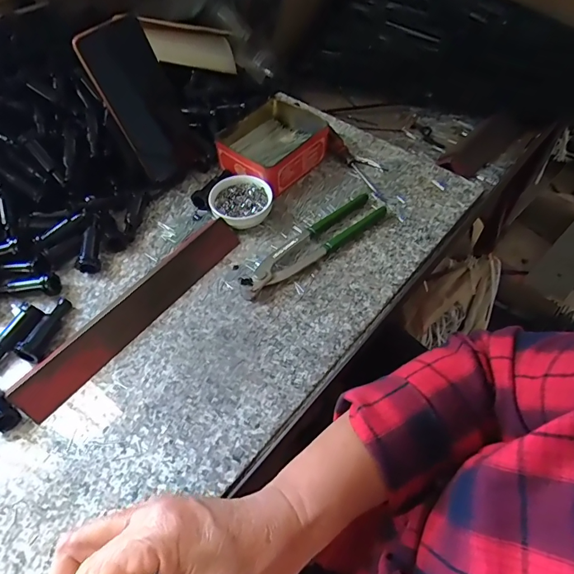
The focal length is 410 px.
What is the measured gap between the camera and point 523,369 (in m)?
0.285

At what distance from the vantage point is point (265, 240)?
1.560 ft

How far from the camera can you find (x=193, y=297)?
1.404ft

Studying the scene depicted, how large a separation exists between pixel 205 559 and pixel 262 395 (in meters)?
0.170

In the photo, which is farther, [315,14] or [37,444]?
[315,14]

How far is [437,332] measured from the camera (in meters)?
0.963

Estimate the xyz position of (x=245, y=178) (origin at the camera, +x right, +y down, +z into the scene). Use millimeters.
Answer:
(-50, -133, 498)

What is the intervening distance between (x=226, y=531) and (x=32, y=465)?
0.717ft

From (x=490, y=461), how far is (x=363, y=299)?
0.719 feet

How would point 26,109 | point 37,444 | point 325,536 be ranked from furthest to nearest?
1. point 26,109
2. point 37,444
3. point 325,536

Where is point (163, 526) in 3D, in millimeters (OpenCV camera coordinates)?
(-61, 118, 200)

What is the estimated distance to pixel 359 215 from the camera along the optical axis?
495 millimetres

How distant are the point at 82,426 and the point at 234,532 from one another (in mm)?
206

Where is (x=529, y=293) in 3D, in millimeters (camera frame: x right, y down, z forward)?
(768, 20, 1289)

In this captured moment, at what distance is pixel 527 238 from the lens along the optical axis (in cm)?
144.3

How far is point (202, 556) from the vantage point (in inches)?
7.85

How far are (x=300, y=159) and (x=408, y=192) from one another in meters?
0.144

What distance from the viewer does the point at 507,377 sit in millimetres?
287

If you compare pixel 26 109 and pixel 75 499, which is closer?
pixel 75 499

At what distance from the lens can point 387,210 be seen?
1.635ft

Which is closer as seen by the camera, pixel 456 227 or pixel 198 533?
pixel 198 533

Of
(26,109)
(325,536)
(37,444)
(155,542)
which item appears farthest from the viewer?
(26,109)

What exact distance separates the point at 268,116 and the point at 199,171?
13.6 centimetres
